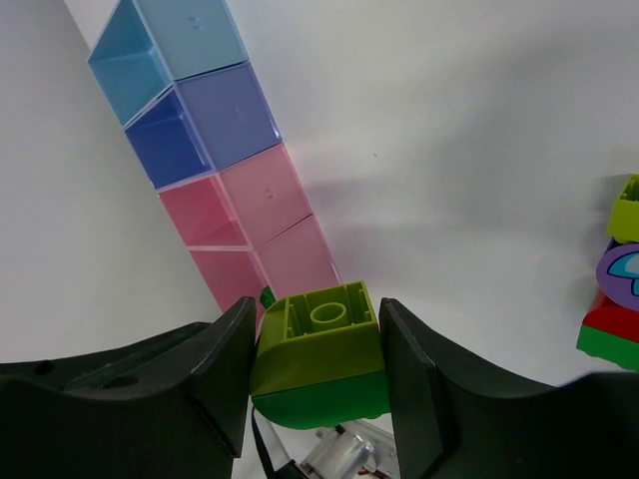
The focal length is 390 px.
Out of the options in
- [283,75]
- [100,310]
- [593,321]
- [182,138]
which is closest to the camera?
[593,321]

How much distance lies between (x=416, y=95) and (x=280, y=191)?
15.9cm

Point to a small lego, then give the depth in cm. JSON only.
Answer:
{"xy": [321, 371], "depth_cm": 12.7}

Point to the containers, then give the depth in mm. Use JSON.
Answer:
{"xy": [215, 130], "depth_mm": 321}

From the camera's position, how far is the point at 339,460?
0.53 meters

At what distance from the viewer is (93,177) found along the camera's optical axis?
0.65 metres

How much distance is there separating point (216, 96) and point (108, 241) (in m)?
0.47

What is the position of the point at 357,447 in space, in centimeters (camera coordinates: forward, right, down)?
(54.1, 4.3, 28.2)

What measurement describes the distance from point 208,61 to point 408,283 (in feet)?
0.81

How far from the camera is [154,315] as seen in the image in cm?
72.4

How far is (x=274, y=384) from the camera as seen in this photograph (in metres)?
0.13

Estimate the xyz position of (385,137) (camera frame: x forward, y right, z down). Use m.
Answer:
(0.282, 0.042, -0.077)

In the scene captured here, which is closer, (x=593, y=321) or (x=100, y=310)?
(x=593, y=321)

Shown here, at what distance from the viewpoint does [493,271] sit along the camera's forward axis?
274 millimetres

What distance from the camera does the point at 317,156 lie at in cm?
34.3

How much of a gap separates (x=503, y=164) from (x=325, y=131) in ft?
0.47

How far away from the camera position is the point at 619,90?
0.18 meters

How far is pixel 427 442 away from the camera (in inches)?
3.07

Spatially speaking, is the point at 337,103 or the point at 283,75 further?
the point at 283,75
